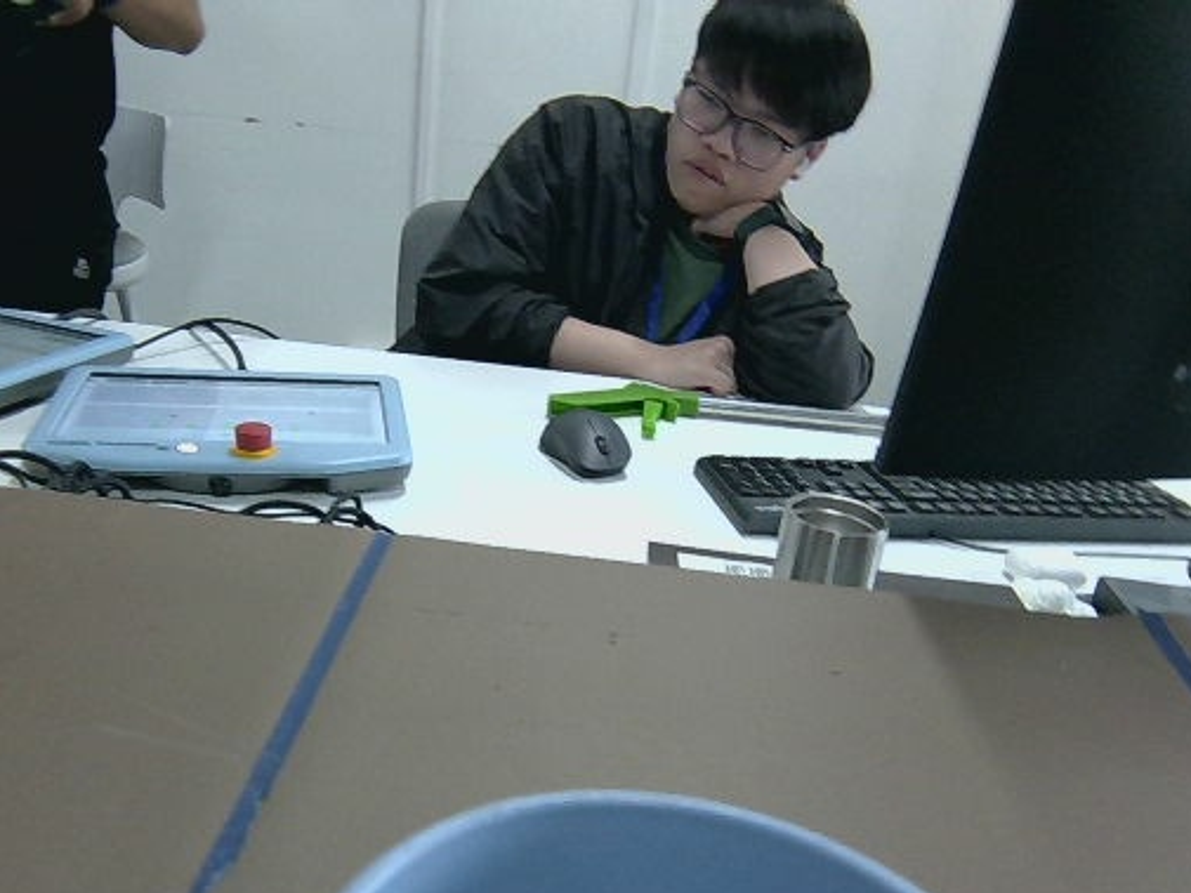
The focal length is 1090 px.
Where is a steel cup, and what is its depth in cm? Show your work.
Pixel: (831, 543)
Endpoints: (778, 532), (883, 547)
Size in the image = √((883 − 778)² + (547 − 532)²) = 106 px
Real size ≈ 6.7 cm
Distance from the camera = focal length × real size ÷ size in the image = 1090 × 6.7 ÷ 106 = 68.9 cm
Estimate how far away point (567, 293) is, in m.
1.175
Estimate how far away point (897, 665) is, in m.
0.594
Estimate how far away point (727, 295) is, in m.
1.164
